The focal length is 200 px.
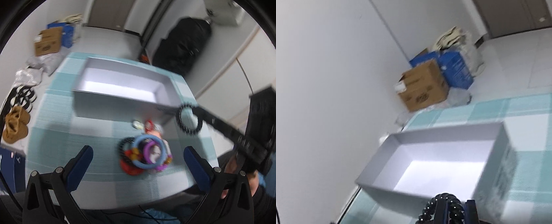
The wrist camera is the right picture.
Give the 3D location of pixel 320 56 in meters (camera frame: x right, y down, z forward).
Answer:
(-0.514, -0.318, 0.992)

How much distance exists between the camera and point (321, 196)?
2.948 ft

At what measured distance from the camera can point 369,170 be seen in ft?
0.90

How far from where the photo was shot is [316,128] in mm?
946

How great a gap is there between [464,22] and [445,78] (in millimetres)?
1173

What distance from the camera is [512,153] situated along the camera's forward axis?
193 mm

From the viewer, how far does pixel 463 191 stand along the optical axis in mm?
217

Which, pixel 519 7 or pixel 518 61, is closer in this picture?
pixel 518 61

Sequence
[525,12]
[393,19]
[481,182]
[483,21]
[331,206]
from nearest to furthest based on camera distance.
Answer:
[481,182] → [331,206] → [393,19] → [525,12] → [483,21]

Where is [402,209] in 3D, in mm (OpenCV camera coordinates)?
(-17, 115, 224)

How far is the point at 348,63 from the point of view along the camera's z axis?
1.11m

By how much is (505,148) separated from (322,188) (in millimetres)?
985

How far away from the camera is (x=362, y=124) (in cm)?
113.7

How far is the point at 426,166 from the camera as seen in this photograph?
0.29 meters

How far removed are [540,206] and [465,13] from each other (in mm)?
2432

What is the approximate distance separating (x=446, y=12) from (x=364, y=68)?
1.17 m

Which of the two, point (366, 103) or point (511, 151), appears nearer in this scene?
point (511, 151)

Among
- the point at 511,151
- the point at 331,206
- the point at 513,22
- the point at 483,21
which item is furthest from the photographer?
the point at 483,21

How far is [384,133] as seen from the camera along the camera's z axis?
1.23 m

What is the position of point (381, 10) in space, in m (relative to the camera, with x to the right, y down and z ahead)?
(-0.262, -0.729, 1.305)

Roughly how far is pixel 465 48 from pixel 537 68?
0.56 metres

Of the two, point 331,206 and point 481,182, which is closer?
point 481,182
